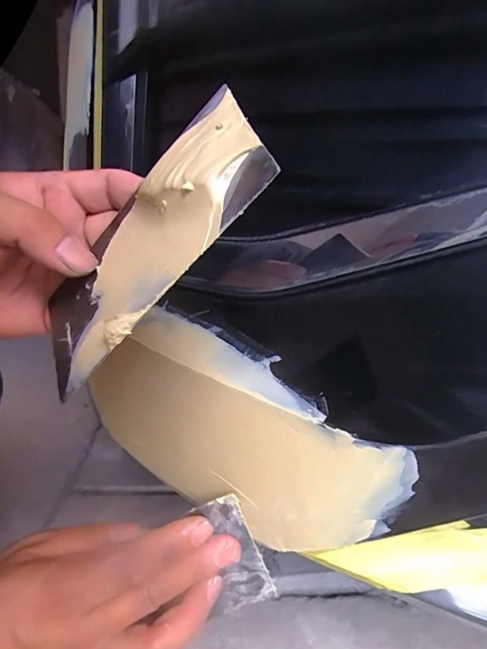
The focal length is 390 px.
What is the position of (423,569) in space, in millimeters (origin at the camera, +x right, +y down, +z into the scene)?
(91, 124, 199)

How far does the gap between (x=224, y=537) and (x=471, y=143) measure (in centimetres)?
25.2

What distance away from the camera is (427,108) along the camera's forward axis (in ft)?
0.691

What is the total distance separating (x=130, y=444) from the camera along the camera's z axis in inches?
12.19

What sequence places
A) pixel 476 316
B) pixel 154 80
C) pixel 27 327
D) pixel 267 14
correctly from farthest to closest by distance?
1. pixel 154 80
2. pixel 267 14
3. pixel 27 327
4. pixel 476 316

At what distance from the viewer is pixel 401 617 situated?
563mm

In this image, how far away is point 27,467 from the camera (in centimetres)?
80.5

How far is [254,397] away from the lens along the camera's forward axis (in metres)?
0.207

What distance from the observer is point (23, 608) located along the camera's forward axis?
0.189 m

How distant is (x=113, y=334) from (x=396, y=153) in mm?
182

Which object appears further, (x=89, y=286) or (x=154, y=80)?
(x=154, y=80)

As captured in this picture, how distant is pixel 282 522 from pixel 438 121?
22.7 cm

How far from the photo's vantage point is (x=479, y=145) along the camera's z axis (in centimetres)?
19.9

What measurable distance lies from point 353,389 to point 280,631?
1.631ft

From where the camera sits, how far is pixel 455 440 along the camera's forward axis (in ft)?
0.521

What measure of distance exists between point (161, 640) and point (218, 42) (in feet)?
1.134

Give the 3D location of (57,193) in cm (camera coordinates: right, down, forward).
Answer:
(-9.1, -6.4, 19.3)

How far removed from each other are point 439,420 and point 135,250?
148mm

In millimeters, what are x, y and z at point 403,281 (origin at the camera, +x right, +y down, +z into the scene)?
(86, -23, 211)

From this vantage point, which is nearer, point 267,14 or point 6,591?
point 6,591

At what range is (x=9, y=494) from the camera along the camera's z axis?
2.408ft

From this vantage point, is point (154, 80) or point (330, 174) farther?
point (154, 80)

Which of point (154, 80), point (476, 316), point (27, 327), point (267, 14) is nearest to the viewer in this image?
point (476, 316)
